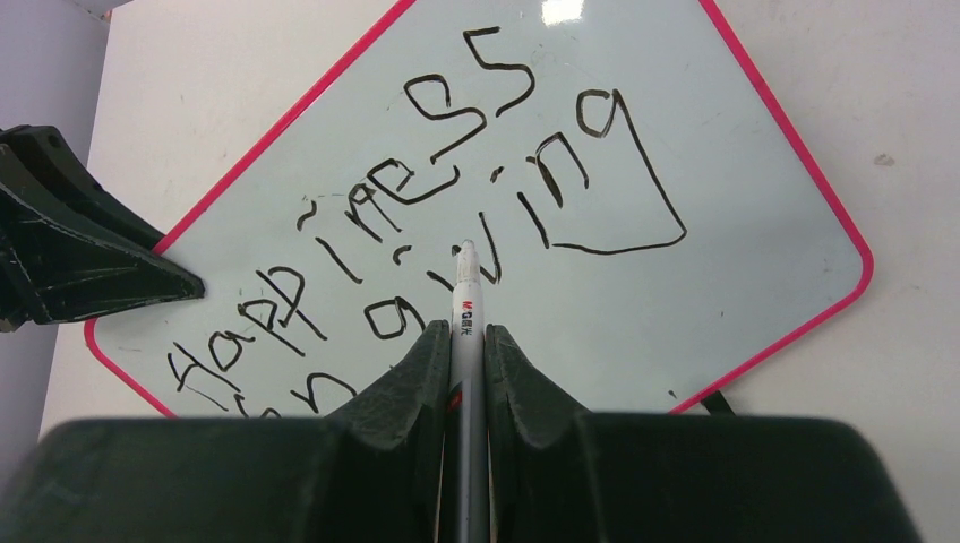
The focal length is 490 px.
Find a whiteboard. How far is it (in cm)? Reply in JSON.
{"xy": [565, 130], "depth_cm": 25.2}
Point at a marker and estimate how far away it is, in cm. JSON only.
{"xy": [464, 487], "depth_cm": 9.5}
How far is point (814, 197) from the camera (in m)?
0.26
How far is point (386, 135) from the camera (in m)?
0.26
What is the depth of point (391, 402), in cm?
8.3
